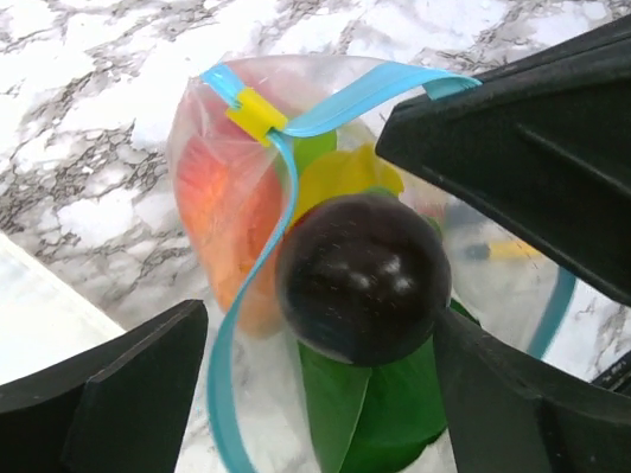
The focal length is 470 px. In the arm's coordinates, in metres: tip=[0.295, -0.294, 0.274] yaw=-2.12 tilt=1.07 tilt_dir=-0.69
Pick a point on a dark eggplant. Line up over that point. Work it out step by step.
Dark eggplant: at (362, 263)
Spot straight below the gripper: (315, 319)
Error right in the picture: about 0.013 m
Error up in the picture: about 0.016 m
Picture right, in the arm's axes = (cos(yaw), sin(yaw)) = (cos(-2.12), sin(-2.12)) = (-0.522, -0.853)
Picture up, in the arm's axes = (-sin(yaw), cos(yaw)) = (0.853, -0.522)
Move = error right * picture right + error up * picture up = 0.013 * (-0.522, -0.853) + 0.016 * (0.853, -0.522) = (0.007, -0.019) m
Target = tip + move = (0.295, -0.294) + (0.007, -0.019) = (0.302, -0.313) m
Distance to move = sqrt(0.007^2 + (-0.019)^2) = 0.02025 m
Already lined up (within 0.02 m)? 0.02025 >= 0.02, so no
